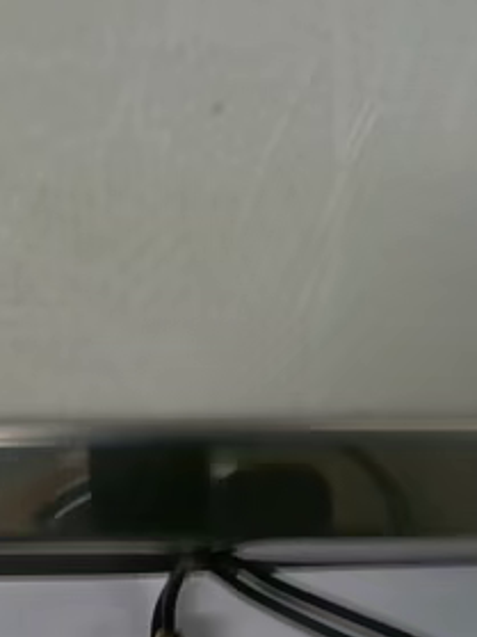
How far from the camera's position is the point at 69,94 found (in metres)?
0.115

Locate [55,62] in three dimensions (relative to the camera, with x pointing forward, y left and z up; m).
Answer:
(0.115, 0.023, 0.031)

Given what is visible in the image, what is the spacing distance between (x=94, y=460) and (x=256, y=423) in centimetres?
3.7

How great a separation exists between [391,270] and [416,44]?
28mm

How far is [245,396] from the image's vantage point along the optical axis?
11.9 centimetres

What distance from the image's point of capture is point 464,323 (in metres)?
0.122

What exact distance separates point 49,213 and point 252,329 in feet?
0.098

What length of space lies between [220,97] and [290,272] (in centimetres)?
2.4

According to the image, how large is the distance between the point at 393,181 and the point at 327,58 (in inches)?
0.69

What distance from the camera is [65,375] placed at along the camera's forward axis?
0.116 meters

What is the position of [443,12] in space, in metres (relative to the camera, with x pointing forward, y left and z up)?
(0.120, -0.025, 0.038)

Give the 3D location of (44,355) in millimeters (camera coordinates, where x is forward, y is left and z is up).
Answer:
(116, 25, -5)

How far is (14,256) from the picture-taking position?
11.5 centimetres

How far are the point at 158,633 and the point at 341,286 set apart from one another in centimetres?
5.1

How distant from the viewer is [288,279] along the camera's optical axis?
11.9cm

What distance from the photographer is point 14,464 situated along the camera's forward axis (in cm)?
8.5

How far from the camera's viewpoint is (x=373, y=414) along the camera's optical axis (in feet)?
0.396

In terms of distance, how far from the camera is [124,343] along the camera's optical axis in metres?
0.117
